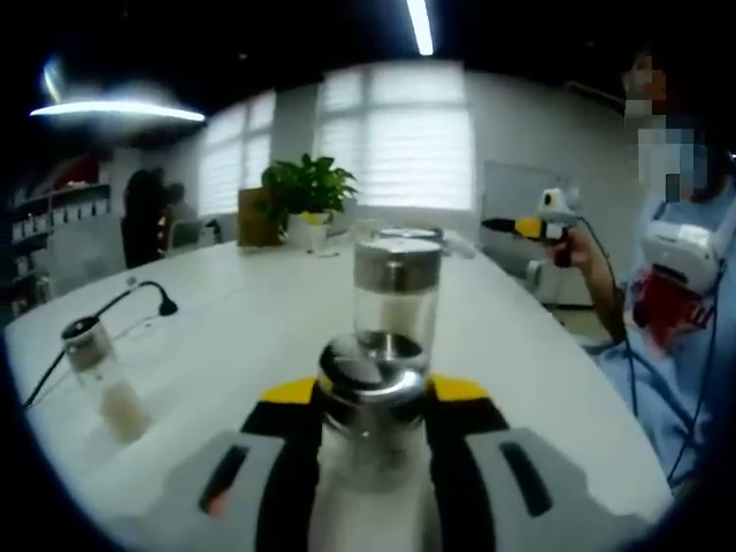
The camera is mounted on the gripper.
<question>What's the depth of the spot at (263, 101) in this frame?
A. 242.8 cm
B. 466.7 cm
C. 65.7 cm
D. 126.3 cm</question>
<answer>A</answer>
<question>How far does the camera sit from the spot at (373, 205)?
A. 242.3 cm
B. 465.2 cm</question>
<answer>A</answer>
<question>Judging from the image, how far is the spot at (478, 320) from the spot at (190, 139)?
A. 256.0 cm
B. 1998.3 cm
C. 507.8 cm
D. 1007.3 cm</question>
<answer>C</answer>
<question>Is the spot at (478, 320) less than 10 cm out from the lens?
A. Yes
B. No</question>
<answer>B</answer>
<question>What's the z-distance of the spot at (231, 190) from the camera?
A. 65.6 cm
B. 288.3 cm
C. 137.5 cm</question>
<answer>B</answer>
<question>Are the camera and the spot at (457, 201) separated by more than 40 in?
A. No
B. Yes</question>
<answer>B</answer>
